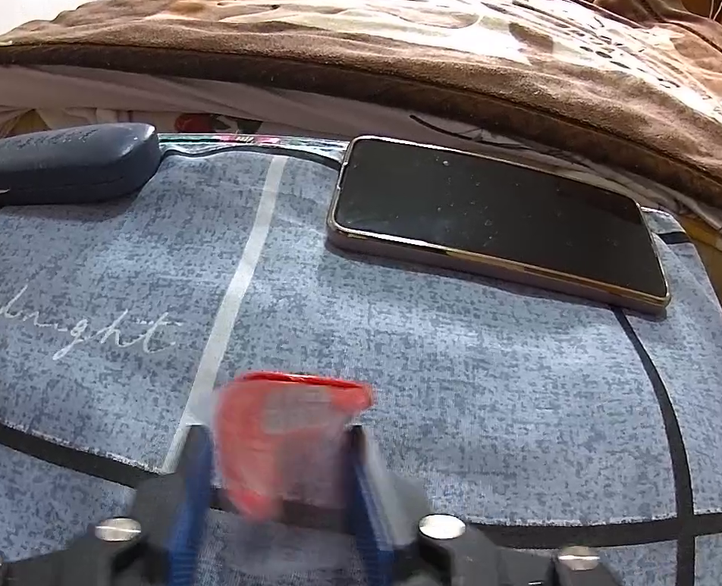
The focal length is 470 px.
Quick one: pixel (106, 44) nearer the lens than pixel (311, 157)? Return a boolean. False
Compute the depth of pixel (508, 388) in camera coordinates. 143 millimetres
what is distance of pixel (267, 234) to the camera 188 millimetres
What depth does the camera see pixel (64, 544) at? 96 millimetres
Give me the depth of pixel (317, 561). 104 millimetres
What distance separates pixel (218, 568) from the camera? 99 millimetres
